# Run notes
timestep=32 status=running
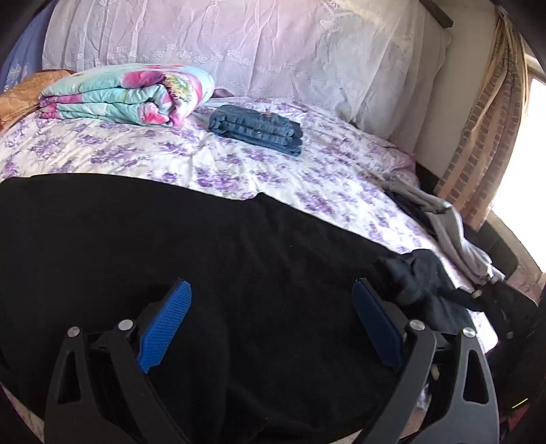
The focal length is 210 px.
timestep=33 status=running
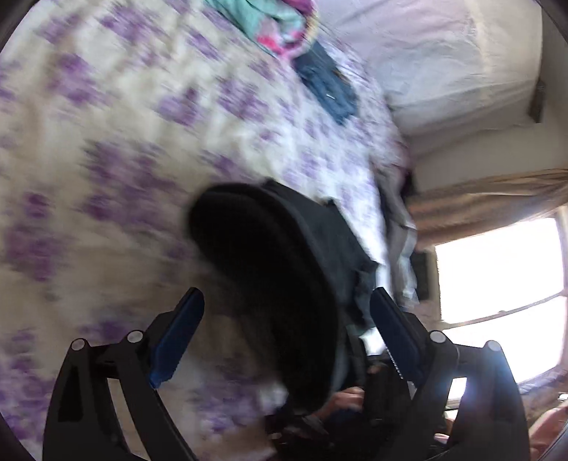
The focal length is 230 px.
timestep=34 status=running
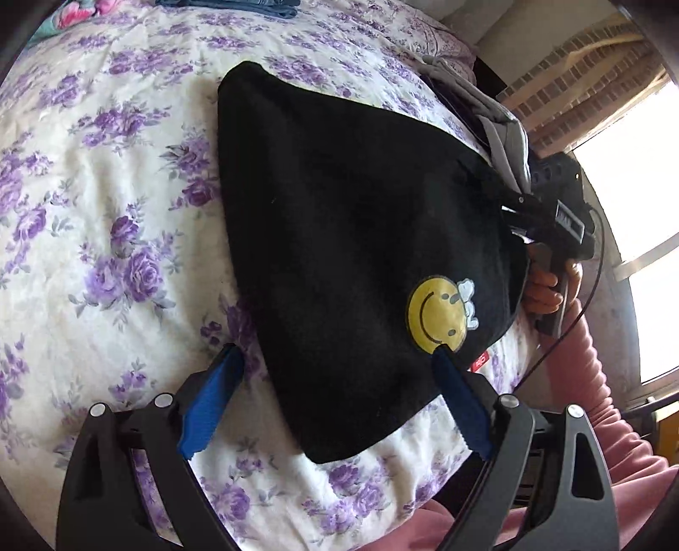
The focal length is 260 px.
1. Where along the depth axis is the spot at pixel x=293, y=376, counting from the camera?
The spot at pixel x=293, y=376 sits about 102 millimetres away.
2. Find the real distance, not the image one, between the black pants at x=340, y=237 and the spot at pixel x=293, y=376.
That's roughly 67 millimetres.
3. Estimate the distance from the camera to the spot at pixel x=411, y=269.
That's 132 millimetres.
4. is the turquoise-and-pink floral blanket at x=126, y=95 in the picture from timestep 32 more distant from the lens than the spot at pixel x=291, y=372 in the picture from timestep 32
yep
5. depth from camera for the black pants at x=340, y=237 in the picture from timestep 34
Maybe 124 millimetres.
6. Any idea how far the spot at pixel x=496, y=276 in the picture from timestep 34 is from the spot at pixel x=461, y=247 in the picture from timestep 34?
Around 48 millimetres.
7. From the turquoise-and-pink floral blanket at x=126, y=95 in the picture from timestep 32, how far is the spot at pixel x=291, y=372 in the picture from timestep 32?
496 millimetres
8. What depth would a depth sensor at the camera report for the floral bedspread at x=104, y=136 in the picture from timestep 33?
It's 99 millimetres away.
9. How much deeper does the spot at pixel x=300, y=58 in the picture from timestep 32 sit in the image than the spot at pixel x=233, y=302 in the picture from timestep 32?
Something like 470 millimetres.
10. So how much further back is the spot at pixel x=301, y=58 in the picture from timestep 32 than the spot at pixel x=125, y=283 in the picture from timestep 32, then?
By about 500 millimetres.
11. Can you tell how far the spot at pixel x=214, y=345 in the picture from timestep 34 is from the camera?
Looks like 97 millimetres.
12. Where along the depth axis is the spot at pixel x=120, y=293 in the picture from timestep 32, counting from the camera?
It's 97 millimetres away.
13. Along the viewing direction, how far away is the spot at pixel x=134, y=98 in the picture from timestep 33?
That's 117 millimetres.
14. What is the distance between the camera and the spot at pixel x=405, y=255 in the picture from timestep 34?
Maybe 133 millimetres.
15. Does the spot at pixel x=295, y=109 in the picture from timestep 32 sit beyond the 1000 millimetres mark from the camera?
nope
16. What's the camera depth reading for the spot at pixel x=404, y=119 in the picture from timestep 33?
Roughly 850 millimetres.
